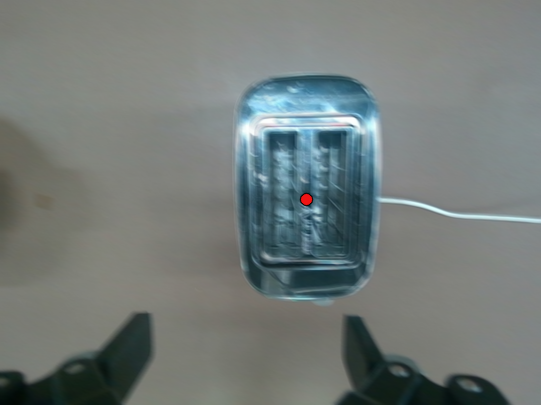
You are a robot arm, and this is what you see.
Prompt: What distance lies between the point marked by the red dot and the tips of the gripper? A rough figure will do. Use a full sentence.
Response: Measured from the fingertips, the point marked by the red dot is 21 centimeters away.

